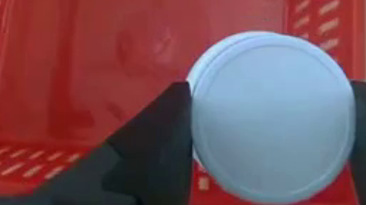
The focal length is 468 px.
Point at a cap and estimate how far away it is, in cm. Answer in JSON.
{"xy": [194, 125], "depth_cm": 9.8}
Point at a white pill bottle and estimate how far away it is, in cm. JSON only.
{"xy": [270, 118], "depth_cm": 9.7}
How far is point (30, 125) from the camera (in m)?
0.193
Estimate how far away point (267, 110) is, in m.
0.098
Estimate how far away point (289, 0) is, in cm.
21.0
